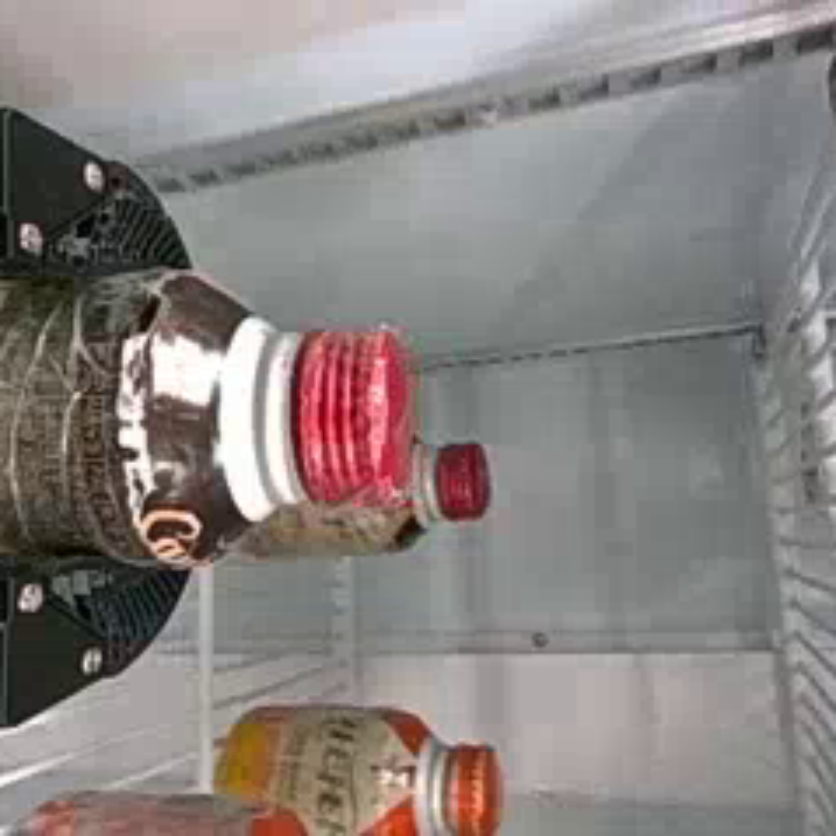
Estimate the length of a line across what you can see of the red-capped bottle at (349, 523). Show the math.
Actual span: about 12.1 cm
Edges: (269, 558), (488, 465)
Apparent span = sqrt((488 - 269)^2 + (558 - 465)^2) = 238 px
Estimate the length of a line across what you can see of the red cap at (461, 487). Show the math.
Actual span: about 3.5 cm
Edges: (461, 445), (461, 519)
Apparent span = 519 - 445 = 74 px
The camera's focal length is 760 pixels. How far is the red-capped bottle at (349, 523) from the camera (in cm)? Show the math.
Distance from the camera = focal length * actual span / apparent span = 760 * 12.1 / 238 = 38.6 cm
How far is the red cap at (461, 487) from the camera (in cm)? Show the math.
Distance from the camera = focal length * actual span / apparent span = 760 * 3.5 / 74 = 35.9 cm
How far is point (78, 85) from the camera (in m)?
0.205
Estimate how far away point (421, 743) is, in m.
0.346
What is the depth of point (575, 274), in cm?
35.8
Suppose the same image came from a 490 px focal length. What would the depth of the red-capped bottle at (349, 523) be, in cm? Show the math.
Distance from the camera = focal length * actual span / apparent span = 490 * 12.1 / 238 = 24.9 cm
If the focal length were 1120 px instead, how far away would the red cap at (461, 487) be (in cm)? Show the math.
Distance from the camera = focal length * actual span / apparent span = 1120 * 3.5 / 74 = 53.0 cm
